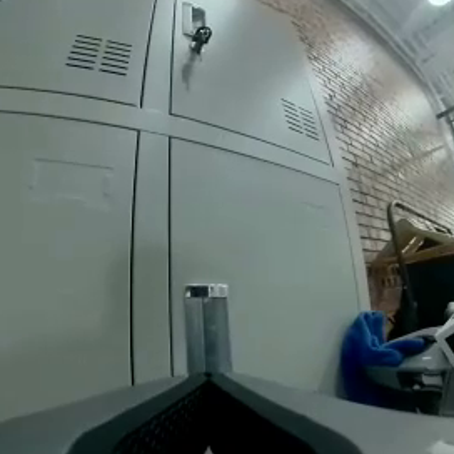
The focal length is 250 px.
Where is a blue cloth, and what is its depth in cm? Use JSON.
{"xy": [368, 354], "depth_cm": 23.7}
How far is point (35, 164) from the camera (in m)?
0.179
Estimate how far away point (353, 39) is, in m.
2.480
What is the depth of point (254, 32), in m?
0.378
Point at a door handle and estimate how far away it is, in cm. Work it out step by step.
Position in the image: (207, 327)
Edge pixels: (186, 329), (230, 327)
Size in the image = sqrt((230 - 186)**2 + (329 - 327)**2) = 44 px
Actual size ~ 3.9 cm
Distance from the camera = focal length * actual size / size in the image = 250 * 3.9 / 44 = 22.2 cm
